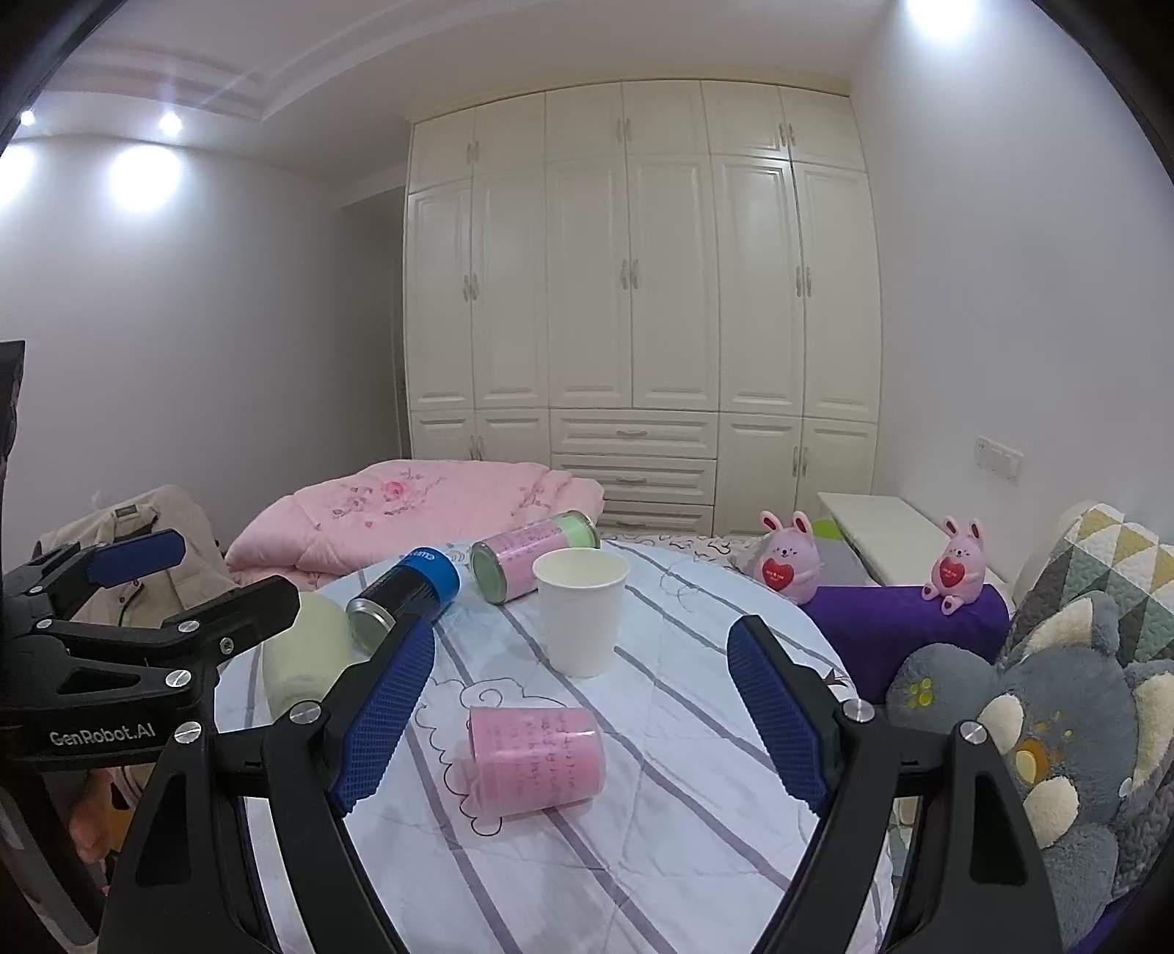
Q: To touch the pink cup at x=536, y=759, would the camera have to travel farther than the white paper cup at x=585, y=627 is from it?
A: No
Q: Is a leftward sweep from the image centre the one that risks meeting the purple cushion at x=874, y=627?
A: No
